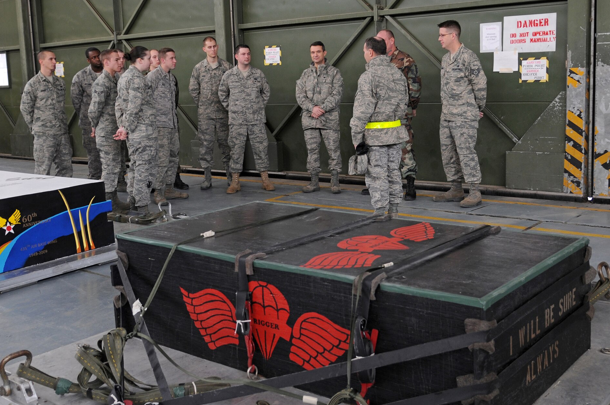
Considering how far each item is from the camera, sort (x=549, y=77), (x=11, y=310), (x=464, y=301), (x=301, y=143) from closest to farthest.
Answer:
(x=464, y=301) → (x=11, y=310) → (x=549, y=77) → (x=301, y=143)

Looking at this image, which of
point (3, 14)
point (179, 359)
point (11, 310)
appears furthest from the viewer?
point (3, 14)

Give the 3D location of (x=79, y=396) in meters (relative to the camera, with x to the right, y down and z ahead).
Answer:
(-1.05, 0.90, 2.90)

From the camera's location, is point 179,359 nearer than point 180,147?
Yes

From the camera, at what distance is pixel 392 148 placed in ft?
19.6

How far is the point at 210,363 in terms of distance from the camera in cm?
309

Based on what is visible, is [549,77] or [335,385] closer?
[335,385]

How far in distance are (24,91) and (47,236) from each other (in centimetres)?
404

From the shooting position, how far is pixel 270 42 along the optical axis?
10.0 metres

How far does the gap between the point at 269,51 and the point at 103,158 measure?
3547 mm

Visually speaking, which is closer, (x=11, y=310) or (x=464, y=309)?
(x=464, y=309)

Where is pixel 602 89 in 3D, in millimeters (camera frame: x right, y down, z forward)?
(3392, -1290, 7063)

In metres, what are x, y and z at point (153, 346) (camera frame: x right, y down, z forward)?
(-0.69, 0.66, 2.85)

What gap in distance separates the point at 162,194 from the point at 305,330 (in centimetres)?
595

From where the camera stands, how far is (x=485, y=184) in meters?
8.26

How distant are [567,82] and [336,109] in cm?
290

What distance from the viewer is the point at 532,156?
25.2 feet

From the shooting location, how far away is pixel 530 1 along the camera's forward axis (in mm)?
7508

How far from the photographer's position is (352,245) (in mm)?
2969

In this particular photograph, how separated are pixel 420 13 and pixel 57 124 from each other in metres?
5.08

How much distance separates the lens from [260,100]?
347 inches

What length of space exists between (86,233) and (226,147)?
4.14m

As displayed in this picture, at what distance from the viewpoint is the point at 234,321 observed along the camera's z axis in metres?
2.91
